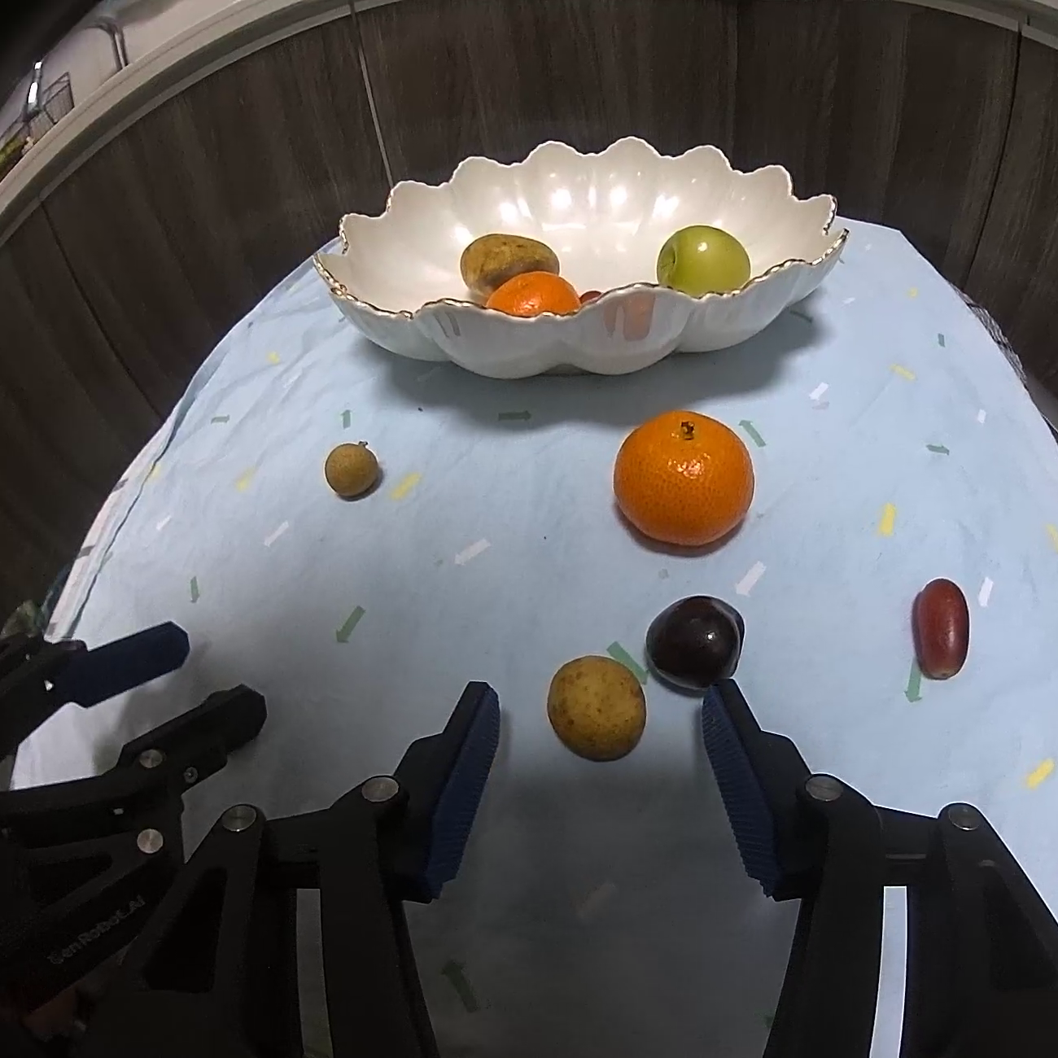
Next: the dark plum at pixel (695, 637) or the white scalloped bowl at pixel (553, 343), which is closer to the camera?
dark plum
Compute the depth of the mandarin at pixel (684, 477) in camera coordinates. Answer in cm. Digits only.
14.6
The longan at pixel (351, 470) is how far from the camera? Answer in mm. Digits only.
182
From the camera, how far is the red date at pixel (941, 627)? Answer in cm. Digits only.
12.9
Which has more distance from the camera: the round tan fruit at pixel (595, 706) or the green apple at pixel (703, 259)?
green apple
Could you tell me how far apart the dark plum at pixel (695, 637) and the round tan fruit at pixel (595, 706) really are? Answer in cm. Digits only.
3.1
